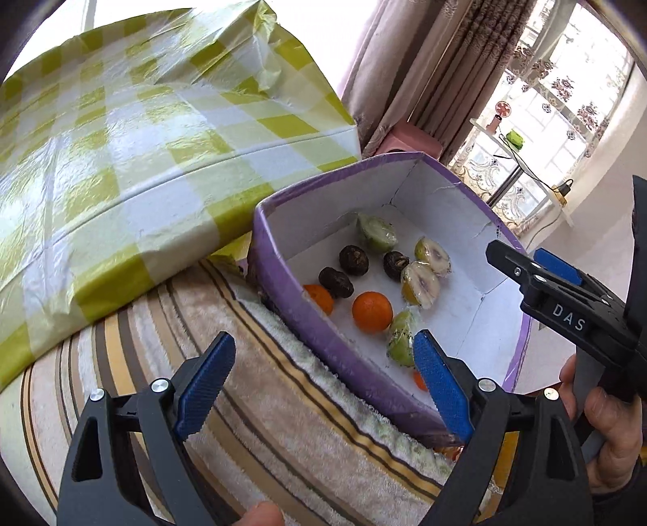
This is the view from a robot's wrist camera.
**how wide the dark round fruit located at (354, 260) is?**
3.6 centimetres

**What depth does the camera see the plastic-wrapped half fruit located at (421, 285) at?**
29.7 centimetres

